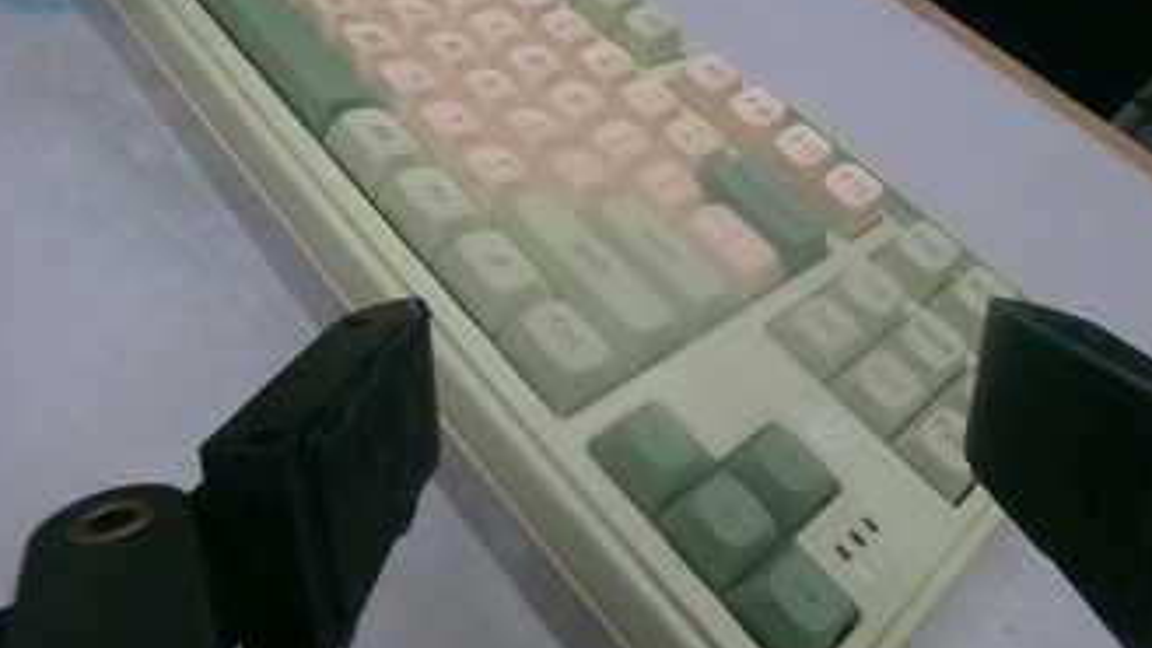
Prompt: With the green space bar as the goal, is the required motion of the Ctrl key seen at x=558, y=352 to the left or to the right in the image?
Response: Left

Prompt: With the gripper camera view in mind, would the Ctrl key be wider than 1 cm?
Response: Yes

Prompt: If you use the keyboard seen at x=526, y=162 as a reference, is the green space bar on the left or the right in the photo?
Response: Left

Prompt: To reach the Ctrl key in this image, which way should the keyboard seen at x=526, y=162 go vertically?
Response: Down

